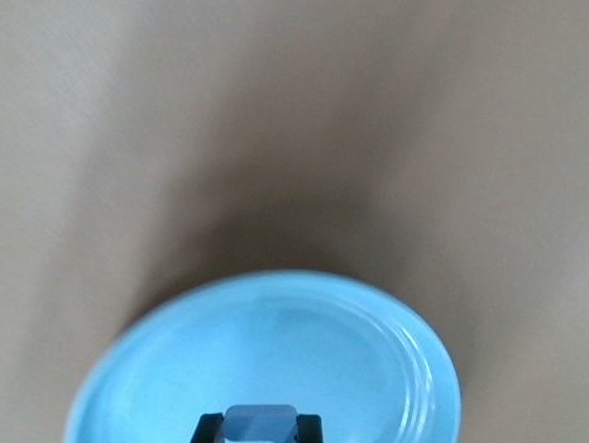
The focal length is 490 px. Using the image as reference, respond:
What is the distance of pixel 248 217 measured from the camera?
22.4 centimetres

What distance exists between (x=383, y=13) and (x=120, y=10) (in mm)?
106

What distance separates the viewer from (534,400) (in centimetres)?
29.2

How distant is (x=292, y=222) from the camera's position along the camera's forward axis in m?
0.229

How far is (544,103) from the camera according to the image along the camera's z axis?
0.780ft

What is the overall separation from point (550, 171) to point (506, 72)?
0.186 feet

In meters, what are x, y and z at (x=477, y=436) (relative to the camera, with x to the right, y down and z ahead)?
(0.112, 0.131, 0.291)

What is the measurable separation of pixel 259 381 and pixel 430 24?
0.603 ft

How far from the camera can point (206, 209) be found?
220mm

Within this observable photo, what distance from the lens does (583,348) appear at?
0.287m

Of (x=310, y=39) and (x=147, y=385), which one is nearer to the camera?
(x=310, y=39)

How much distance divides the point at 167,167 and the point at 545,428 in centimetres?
27.7

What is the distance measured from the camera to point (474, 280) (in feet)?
0.847

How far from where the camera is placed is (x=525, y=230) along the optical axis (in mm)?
256

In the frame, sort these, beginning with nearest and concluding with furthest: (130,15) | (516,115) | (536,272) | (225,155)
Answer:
(130,15) < (225,155) < (516,115) < (536,272)

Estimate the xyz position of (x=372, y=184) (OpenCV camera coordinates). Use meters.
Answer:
(0.036, -0.017, 0.232)

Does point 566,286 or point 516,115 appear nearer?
point 516,115
